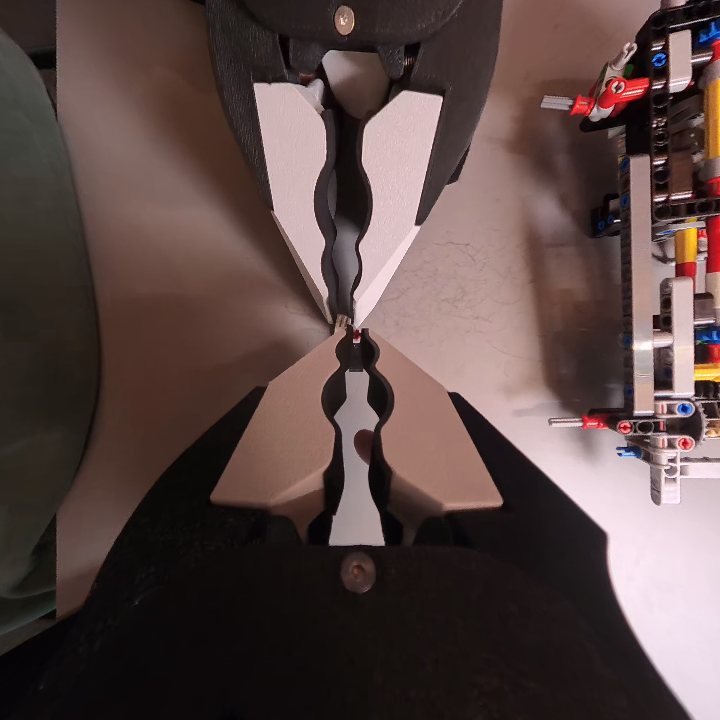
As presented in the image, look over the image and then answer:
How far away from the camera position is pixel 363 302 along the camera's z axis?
151mm

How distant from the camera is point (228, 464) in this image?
0.235ft

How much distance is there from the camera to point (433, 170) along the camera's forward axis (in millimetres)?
110

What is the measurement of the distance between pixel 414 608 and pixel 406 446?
0.04 m

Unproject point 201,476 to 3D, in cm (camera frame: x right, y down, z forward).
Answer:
(-3.6, 2.7, 6.9)

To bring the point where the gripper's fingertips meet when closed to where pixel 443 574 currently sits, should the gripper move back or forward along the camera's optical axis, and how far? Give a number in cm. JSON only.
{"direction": "back", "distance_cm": 10.3}

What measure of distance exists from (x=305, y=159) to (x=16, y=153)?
149mm

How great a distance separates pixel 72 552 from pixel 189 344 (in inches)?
5.20

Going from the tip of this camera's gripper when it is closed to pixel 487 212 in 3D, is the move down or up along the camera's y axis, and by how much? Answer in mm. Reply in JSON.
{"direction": "up", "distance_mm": 73}

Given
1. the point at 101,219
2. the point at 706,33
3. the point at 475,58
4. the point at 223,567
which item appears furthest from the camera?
the point at 101,219

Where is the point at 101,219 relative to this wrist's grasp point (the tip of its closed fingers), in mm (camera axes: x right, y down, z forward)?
(-148, -66, 21)

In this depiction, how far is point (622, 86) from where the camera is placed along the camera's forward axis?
0.13 m

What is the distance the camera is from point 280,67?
9.9cm

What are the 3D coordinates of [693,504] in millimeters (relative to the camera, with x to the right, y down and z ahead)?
(197, 85, 178)

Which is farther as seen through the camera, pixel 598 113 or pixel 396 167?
pixel 598 113

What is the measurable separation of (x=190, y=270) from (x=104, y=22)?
15.3 centimetres

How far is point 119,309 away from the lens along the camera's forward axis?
0.17 metres

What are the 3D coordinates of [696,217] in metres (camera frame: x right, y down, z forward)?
(0.148, -0.063, 0.133)

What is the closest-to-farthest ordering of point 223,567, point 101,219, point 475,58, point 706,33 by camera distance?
point 223,567 → point 475,58 → point 706,33 → point 101,219

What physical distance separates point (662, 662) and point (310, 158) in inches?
12.79

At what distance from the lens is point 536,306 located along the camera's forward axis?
0.18m

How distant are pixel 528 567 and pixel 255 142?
0.15m

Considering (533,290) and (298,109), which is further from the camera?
(533,290)

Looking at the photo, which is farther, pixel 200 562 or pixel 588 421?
pixel 588 421

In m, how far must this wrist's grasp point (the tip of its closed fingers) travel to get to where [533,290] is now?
0.11

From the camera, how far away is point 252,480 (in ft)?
0.22

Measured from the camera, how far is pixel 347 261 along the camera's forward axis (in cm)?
17.6
